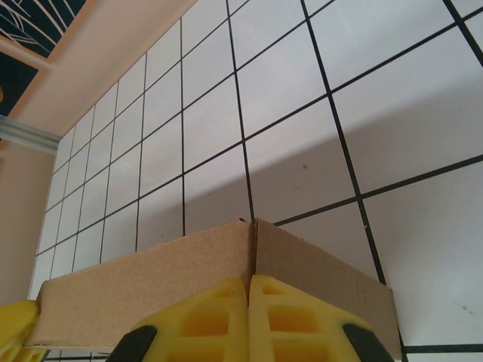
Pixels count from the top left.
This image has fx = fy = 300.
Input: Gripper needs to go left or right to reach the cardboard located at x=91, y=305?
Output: left
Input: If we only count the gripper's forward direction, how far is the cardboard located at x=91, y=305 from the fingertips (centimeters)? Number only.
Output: 4
